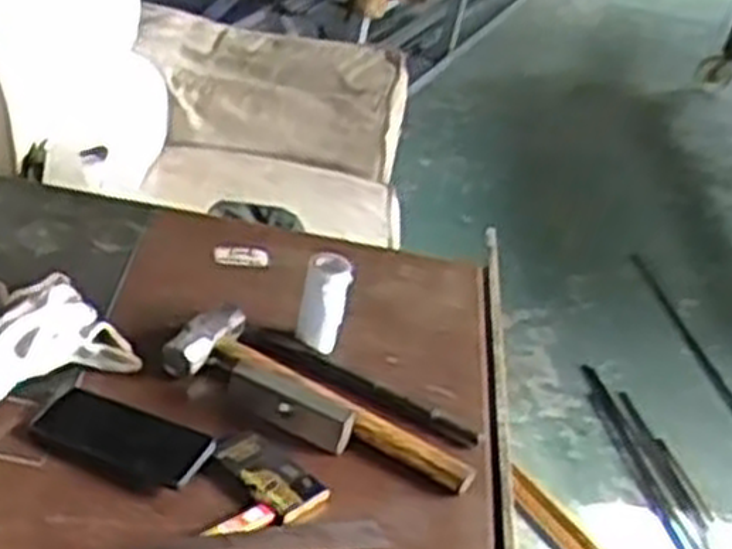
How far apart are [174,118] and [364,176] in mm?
402

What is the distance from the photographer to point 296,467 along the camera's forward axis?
986mm

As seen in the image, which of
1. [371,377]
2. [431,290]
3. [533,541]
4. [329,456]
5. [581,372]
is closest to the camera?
[329,456]

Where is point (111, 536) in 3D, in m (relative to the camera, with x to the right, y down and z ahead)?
(-0.204, 0.212, 0.885)

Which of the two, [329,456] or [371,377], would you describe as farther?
[371,377]

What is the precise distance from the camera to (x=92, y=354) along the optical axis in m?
1.05

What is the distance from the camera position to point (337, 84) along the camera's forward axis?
231.8 centimetres

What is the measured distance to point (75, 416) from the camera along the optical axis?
98.8 centimetres

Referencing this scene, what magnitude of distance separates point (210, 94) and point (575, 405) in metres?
1.01

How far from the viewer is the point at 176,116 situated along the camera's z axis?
2.23 m

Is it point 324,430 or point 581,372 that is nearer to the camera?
point 324,430

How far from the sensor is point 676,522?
218.8 centimetres

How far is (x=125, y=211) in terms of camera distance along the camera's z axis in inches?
51.88

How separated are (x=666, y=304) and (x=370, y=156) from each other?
977 millimetres

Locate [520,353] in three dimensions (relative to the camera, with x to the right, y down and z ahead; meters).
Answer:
(0.335, 0.174, 2.537)

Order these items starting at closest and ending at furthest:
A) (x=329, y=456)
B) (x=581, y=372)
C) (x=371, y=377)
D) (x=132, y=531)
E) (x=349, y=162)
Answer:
(x=132, y=531), (x=329, y=456), (x=371, y=377), (x=349, y=162), (x=581, y=372)

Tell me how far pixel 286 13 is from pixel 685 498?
1.39 metres

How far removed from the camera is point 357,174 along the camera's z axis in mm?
2315

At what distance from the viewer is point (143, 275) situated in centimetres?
124.5

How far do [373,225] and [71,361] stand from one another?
4.180ft

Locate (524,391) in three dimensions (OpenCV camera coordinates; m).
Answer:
(0.333, 0.249, 2.449)

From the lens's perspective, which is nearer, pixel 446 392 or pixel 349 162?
pixel 446 392

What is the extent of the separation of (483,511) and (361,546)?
13.1cm
